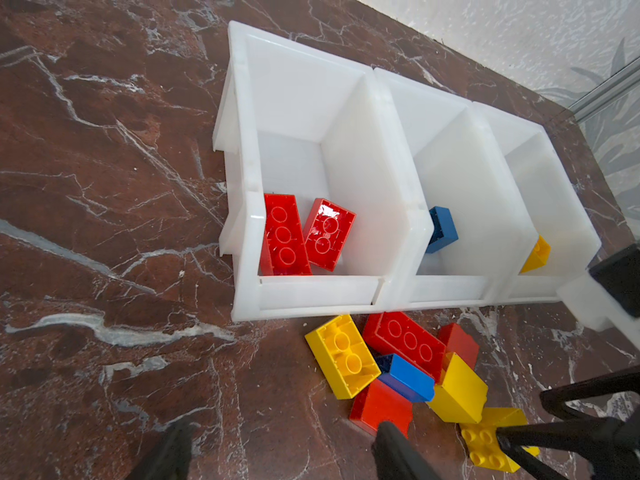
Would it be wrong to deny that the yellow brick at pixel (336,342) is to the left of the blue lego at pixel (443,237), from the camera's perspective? yes
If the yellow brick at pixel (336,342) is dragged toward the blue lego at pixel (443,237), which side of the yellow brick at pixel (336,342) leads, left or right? right
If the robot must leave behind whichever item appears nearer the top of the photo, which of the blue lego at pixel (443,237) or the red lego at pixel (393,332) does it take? the red lego
